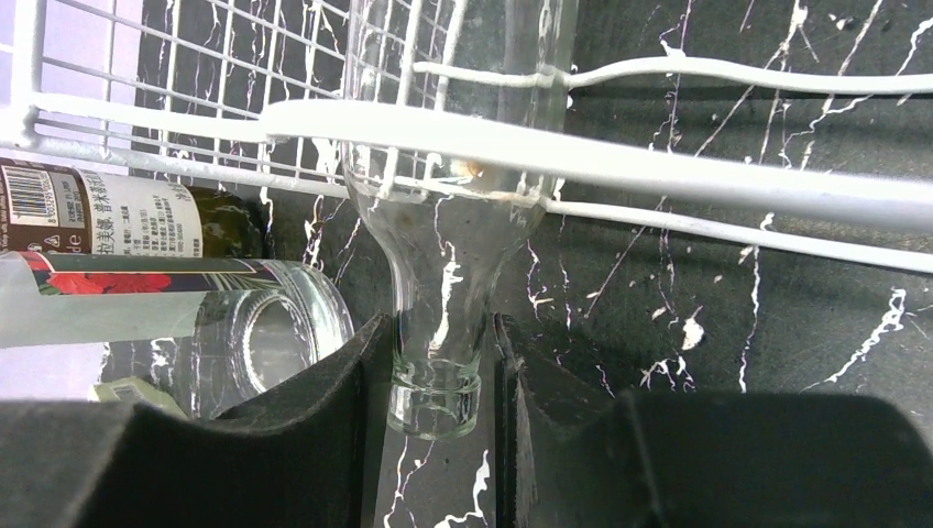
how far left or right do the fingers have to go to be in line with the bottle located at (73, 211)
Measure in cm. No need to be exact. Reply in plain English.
For the fingers to line up with the bottle located at (73, 211), the hand should shift 15 centimeters to the left.
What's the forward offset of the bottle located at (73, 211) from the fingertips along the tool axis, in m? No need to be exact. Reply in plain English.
The bottle located at (73, 211) lies ahead of the gripper tips, along the gripper axis, by 0.06 meters.
